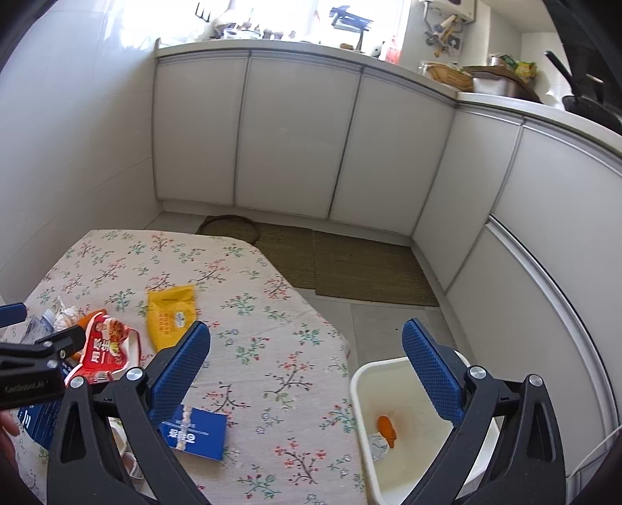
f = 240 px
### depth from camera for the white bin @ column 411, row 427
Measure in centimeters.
38.4cm

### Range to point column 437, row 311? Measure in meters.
0.783m

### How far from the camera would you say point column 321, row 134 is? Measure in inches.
31.3in

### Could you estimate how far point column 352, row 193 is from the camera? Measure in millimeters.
935mm

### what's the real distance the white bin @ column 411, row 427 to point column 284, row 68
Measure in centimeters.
110.1cm

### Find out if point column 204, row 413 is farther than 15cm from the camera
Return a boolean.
true

